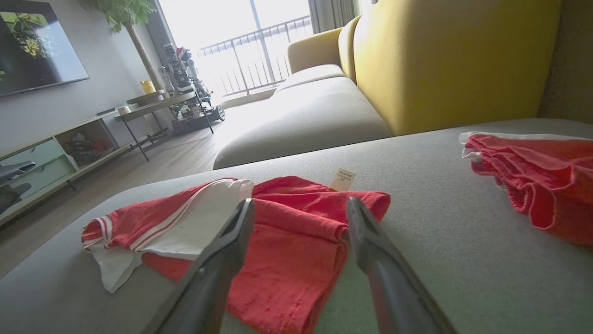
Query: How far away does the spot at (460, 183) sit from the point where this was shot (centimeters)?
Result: 27.4
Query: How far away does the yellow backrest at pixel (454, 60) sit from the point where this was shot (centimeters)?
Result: 49.7
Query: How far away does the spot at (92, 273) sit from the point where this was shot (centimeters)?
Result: 30.5
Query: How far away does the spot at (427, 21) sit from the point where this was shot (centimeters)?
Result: 48.3
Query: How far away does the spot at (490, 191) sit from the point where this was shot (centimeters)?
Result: 25.3
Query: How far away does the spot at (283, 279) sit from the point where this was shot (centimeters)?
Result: 21.4
